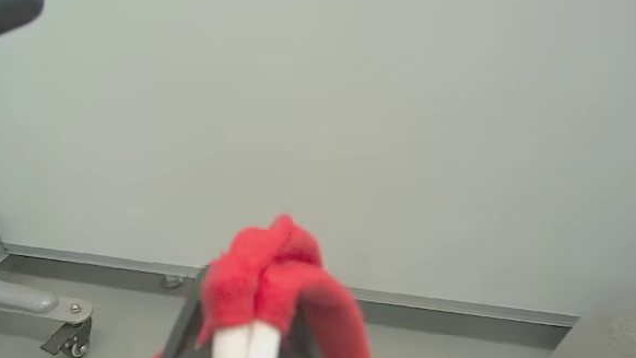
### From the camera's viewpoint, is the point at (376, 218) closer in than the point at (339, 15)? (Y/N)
N

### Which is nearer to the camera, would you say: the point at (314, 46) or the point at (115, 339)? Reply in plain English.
The point at (314, 46) is nearer.

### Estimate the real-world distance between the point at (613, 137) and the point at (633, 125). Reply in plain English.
Looks like 0.021 meters.

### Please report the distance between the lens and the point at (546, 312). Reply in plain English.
Looks like 0.756 meters.

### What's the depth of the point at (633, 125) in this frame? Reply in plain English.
Approximately 0.637 meters.

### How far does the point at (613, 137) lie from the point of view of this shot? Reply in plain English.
Roughly 0.644 meters.

